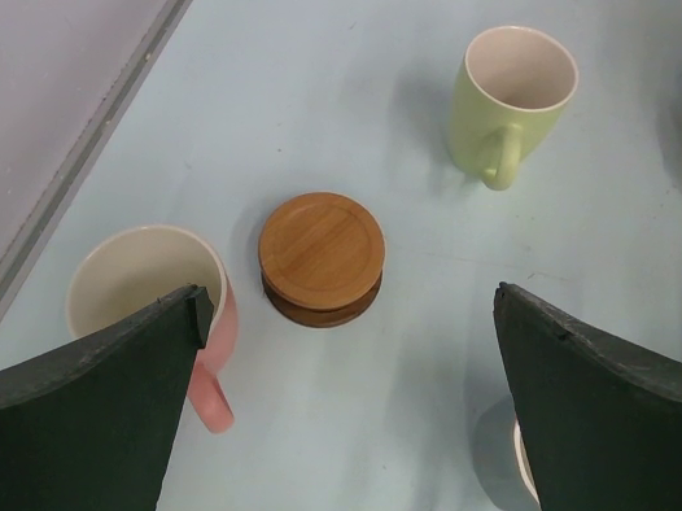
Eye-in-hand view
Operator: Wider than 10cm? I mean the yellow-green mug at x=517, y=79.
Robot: No
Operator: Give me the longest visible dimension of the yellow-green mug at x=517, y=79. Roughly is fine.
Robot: From one end to the other, the yellow-green mug at x=517, y=79 is roughly 12cm.
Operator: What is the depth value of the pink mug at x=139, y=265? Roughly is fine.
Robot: The pink mug at x=139, y=265 has a depth from the camera of 30cm.
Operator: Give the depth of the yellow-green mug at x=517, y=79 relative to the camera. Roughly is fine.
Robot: The picture puts the yellow-green mug at x=517, y=79 at a depth of 39cm.
